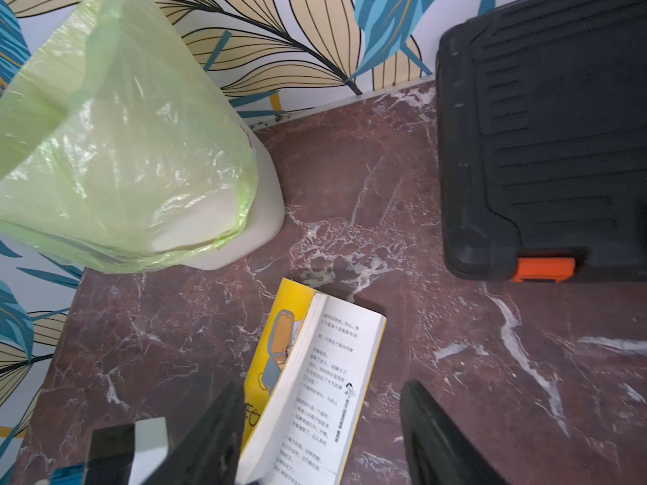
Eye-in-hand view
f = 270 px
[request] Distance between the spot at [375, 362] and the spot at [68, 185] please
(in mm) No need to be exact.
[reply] I get 320 millimetres.
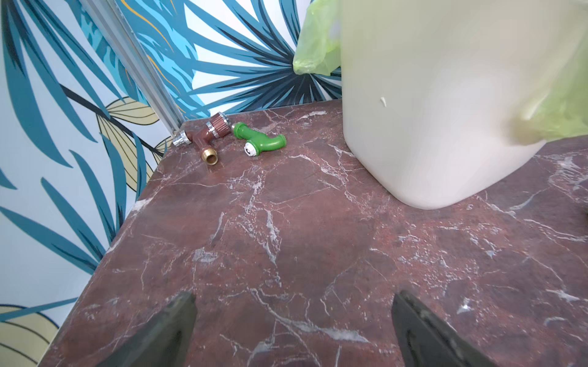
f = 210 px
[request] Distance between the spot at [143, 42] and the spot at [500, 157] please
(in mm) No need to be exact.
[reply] I get 547 millimetres.
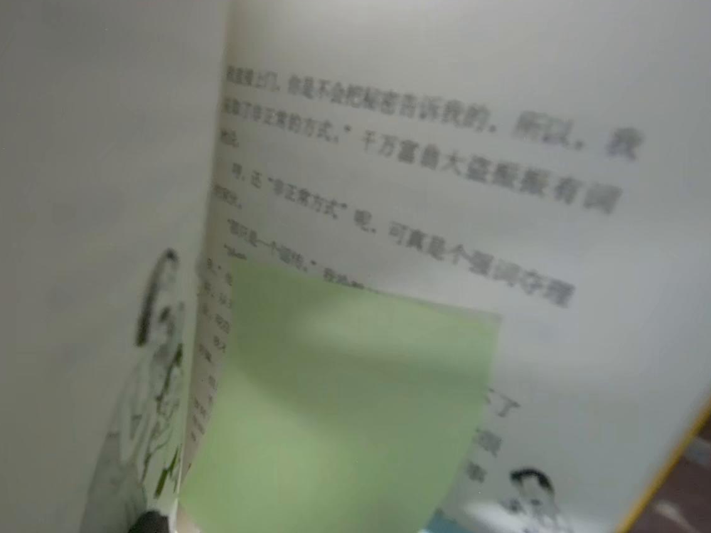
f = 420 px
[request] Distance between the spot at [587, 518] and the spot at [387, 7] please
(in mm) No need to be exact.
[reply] I get 104 millimetres.
